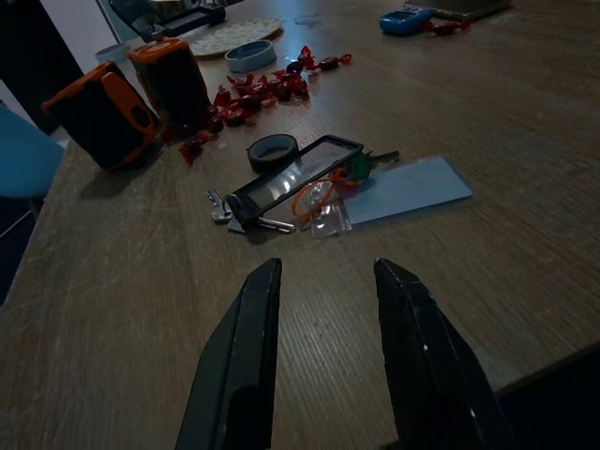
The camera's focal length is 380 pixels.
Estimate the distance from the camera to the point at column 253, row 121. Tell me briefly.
0.436 m, roughly.
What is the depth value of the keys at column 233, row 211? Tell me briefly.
The keys at column 233, row 211 sit about 0.298 m away.
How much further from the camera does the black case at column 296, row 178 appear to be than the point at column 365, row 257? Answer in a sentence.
The black case at column 296, row 178 is farther by 0.071 m.
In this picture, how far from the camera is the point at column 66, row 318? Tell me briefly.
0.264 m or so.
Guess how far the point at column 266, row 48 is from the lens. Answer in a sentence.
The camera is 0.611 m from the point at column 266, row 48.
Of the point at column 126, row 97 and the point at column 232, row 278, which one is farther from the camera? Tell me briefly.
Farther: the point at column 126, row 97
